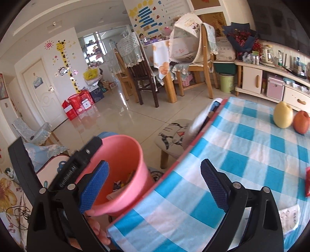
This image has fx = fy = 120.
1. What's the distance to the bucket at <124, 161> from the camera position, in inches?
13.7 inches
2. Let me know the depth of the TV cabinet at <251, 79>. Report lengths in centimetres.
92.1 centimetres
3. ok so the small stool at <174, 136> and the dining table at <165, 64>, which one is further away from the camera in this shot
the dining table
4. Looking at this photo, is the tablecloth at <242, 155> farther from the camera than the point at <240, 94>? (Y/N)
N
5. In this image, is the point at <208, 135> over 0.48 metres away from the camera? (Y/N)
N
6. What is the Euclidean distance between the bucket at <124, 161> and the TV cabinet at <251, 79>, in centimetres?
144.1 centimetres
